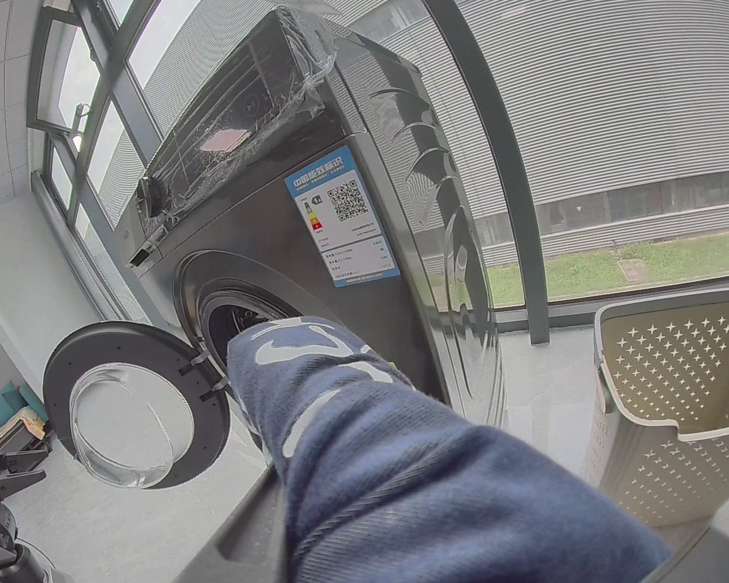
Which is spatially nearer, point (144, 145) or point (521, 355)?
point (521, 355)

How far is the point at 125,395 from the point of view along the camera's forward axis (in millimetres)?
419

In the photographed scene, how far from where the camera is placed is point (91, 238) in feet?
7.542

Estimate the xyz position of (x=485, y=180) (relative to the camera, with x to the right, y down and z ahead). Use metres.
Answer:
(0.368, -0.329, 0.808)

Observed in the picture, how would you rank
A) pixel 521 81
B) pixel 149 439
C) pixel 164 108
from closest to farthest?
pixel 149 439 → pixel 521 81 → pixel 164 108

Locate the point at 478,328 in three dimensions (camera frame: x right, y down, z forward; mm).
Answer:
(177, 55, 429)

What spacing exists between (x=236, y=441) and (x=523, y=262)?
3.883 feet

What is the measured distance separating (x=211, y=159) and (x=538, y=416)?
87.2 centimetres

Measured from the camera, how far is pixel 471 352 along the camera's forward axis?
14.67 inches

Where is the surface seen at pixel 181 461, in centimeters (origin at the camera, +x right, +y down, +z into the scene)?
(-41.8, 40.6, 51.0)

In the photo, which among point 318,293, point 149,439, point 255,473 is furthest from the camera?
point 255,473

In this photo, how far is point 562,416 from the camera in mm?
632

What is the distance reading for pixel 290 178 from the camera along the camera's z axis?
0.734 feet

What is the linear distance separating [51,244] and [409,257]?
4.467 m

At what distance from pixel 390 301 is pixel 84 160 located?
9.876ft

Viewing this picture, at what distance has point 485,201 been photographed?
84.7 centimetres

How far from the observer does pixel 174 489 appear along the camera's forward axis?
2.544ft

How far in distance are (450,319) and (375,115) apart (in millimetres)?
210

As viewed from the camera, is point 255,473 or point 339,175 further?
point 255,473

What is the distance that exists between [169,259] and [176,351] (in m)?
0.212

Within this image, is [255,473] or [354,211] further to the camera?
[255,473]

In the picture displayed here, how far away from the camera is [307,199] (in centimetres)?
22.9

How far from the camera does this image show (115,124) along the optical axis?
1.256 metres
